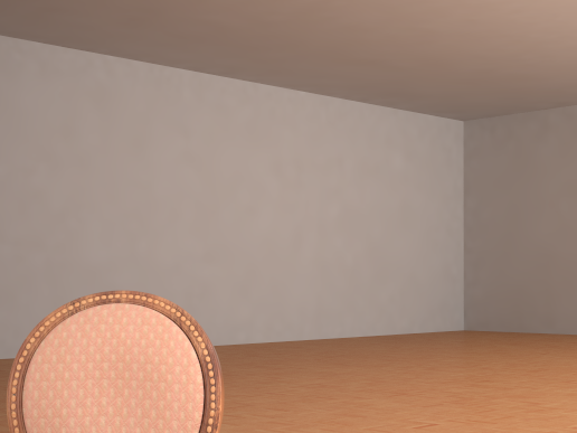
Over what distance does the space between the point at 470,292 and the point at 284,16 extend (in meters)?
8.66

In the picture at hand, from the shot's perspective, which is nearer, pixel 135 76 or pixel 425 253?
pixel 135 76

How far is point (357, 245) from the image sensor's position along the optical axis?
1687cm

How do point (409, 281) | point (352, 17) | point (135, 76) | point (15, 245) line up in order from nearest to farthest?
1. point (352, 17)
2. point (15, 245)
3. point (135, 76)
4. point (409, 281)

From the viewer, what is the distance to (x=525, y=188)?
17.9m

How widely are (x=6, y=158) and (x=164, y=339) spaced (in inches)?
450

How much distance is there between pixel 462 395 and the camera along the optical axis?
26.3 feet

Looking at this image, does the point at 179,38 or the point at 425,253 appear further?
the point at 425,253

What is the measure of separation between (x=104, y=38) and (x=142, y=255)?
2.98 metres

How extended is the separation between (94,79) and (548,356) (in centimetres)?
697

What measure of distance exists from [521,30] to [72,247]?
20.9ft

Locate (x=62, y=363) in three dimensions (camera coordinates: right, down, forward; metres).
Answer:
(-0.40, 0.26, 1.79)

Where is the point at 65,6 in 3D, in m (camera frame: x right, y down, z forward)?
(-2.45, -2.30, 11.41)

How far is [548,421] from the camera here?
6478mm

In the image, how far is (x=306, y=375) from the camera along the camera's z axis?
9932 mm

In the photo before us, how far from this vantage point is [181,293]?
566 inches

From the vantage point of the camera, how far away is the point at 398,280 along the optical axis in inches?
691

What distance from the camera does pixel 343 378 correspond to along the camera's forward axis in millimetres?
9544

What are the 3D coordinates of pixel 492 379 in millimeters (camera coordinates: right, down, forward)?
(1948, 1555, 9280)

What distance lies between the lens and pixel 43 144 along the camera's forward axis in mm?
13063

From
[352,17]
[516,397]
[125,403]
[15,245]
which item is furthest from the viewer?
[15,245]

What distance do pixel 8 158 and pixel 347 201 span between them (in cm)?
603

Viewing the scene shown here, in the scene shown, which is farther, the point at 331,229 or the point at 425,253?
the point at 425,253
